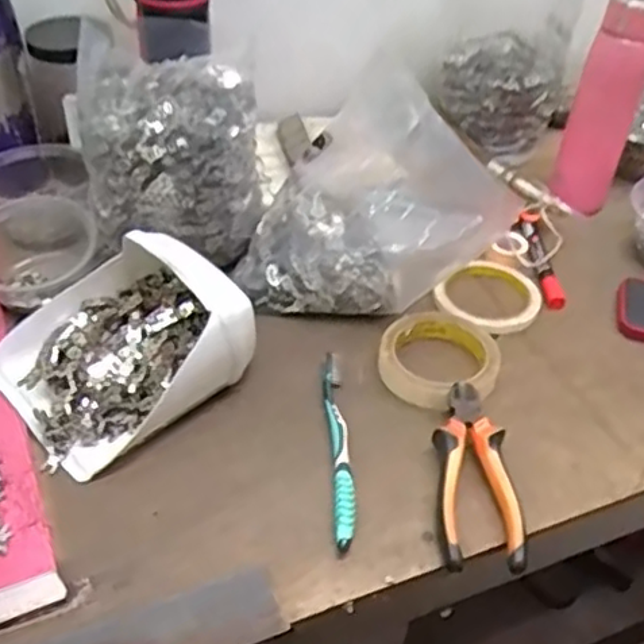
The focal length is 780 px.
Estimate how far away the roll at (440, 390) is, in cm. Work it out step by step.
Edge pixels: (377, 361), (500, 361)
True size parallel to the image plane ~ 10.4 cm
Size in pixels = 500 - 377 = 123 px
Depth = focal length * true size / size in pixels = 780 * 10.4 / 123 = 66.0 cm
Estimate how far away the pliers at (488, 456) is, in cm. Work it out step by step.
Edge pixels: (452, 386), (461, 567)
True size parallel to the image plane ~ 13.1 cm
Size in pixels = sqrt((461 - 452)**2 + (567 - 386)**2) = 181 px
Depth = focal length * true size / size in pixels = 780 * 13.1 / 181 = 56.5 cm
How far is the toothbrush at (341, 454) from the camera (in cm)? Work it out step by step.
Edge pixels: (332, 353), (347, 551)
True size parallel to the image plane ~ 15.0 cm
Size in pixels = sqrt((347 - 332)**2 + (551 - 353)**2) = 199 px
Depth = focal length * true size / size in pixels = 780 * 15.0 / 199 = 58.8 cm
